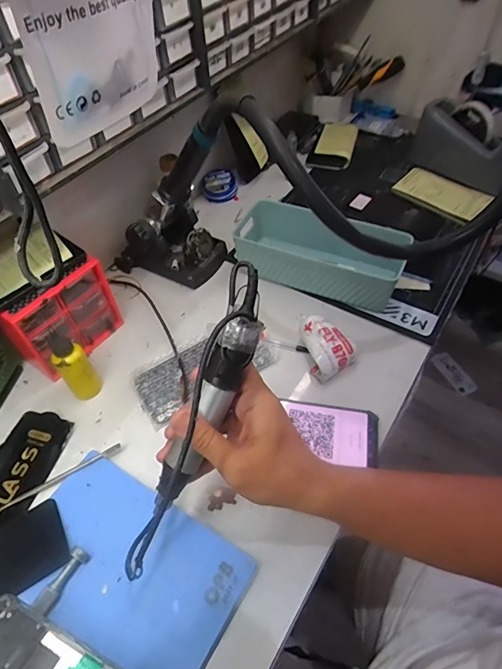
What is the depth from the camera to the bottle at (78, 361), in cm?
50.6
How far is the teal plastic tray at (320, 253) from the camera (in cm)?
63.8
